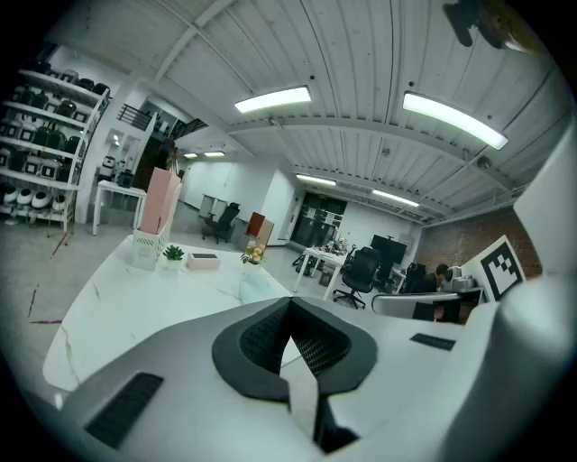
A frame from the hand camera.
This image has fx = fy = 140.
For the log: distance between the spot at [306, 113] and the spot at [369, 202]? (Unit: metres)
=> Roughly 3.46 m in a straight line.
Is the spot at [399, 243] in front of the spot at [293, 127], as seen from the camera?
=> No
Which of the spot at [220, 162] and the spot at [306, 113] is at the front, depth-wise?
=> The spot at [306, 113] is nearer.
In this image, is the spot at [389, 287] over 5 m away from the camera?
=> No
